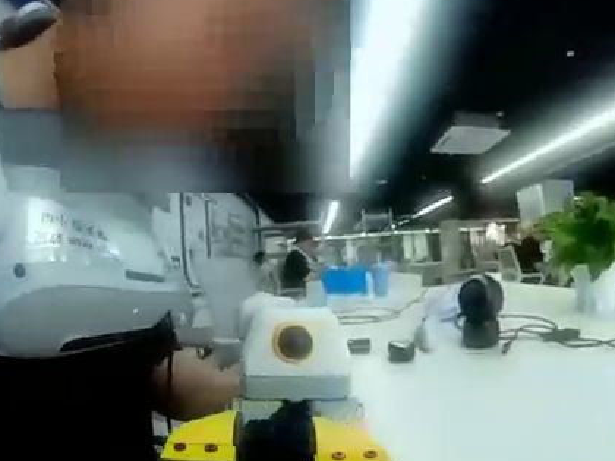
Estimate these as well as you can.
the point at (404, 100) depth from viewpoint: 3.07 meters
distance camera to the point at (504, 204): 4.16 meters
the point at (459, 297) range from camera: 0.55 meters
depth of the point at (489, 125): 3.10 meters
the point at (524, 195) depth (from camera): 3.83 meters
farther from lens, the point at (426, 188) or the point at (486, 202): the point at (426, 188)
